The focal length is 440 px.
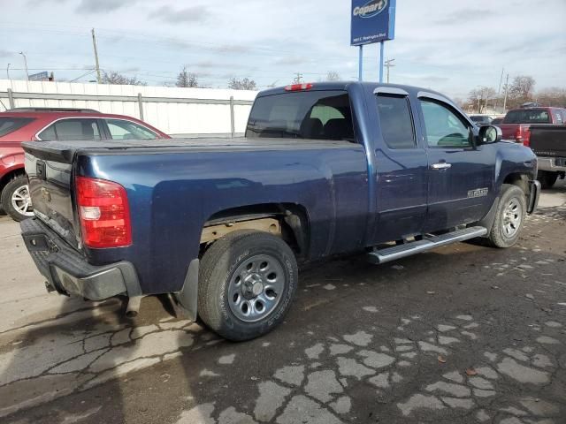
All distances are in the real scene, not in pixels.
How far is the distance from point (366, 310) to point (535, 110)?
13.1 metres

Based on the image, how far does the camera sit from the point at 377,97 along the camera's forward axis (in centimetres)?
406

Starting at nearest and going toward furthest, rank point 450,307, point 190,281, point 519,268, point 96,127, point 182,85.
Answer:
point 190,281
point 450,307
point 519,268
point 96,127
point 182,85

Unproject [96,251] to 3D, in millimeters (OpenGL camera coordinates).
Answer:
(-1119, -236, -2660)

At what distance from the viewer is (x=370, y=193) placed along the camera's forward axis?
3.80m

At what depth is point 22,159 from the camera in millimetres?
6902

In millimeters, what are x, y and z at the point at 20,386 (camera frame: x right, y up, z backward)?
(-1651, -1100, -2787)

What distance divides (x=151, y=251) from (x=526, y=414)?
239 centimetres

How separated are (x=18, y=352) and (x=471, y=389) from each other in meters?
3.12

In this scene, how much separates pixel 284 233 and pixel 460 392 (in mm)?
1806

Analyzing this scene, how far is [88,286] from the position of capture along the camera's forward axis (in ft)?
8.65

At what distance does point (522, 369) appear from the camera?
2.96 meters

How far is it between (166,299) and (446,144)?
3.22 m

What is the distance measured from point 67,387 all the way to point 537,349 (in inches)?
128

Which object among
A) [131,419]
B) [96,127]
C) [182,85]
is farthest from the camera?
[182,85]

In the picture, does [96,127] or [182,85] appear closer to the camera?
[96,127]

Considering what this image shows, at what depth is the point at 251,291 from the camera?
3.33m

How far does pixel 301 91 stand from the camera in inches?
178

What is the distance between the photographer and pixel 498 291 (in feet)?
14.4

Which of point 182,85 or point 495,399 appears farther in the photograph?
point 182,85

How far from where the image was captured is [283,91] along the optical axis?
188 inches

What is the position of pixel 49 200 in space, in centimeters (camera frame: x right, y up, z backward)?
(-176, 8, -333)

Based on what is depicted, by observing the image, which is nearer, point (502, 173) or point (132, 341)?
point (132, 341)
